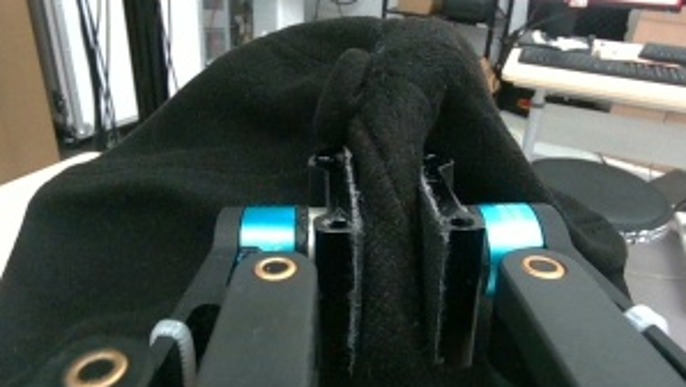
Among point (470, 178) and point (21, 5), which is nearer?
point (470, 178)

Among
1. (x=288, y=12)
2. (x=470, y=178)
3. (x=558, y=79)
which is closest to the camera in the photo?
(x=470, y=178)

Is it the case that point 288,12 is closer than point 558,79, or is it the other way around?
point 558,79

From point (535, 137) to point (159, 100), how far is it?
127.1cm

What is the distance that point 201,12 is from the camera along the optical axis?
2.547 m

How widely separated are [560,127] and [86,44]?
60.06 inches

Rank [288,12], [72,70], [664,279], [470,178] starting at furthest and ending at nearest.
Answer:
[288,12]
[72,70]
[664,279]
[470,178]

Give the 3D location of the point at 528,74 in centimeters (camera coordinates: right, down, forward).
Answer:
(50.7, -32.7, 137.2)

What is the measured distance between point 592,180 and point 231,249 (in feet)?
4.004

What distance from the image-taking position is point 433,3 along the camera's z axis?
9.907 ft

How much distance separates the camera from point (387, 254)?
0.091 meters

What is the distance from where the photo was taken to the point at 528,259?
73 millimetres

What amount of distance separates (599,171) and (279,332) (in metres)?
1.286

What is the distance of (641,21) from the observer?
221.1 centimetres

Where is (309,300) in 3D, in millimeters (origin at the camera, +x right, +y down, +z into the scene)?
(-4, 13, 64)

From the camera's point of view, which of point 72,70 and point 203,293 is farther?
point 72,70

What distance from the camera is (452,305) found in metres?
0.085

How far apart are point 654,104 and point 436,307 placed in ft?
4.752

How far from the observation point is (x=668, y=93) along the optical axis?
4.229ft

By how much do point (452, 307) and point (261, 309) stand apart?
0.037 meters

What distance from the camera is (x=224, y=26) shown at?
113.97 inches

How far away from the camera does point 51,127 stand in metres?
1.977

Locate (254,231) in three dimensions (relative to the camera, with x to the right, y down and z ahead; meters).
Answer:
(-0.015, 0.006, 0.084)
